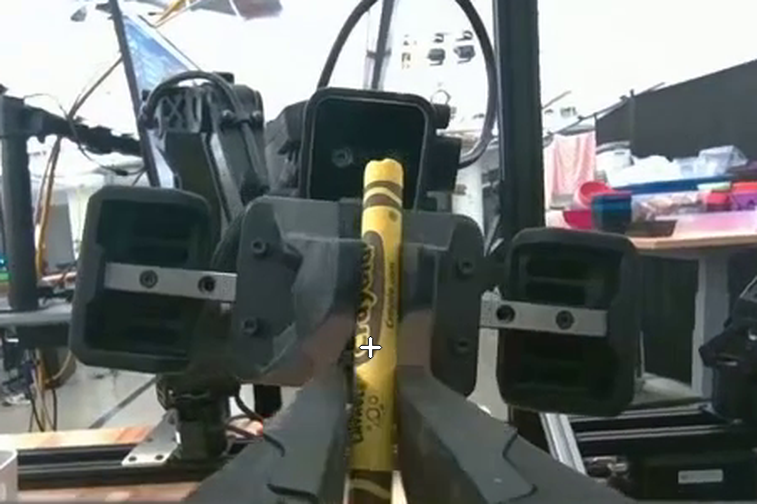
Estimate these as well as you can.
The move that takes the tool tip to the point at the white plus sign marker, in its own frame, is 1 millimetre left, 12 millimetres up and 6 millimetres back.
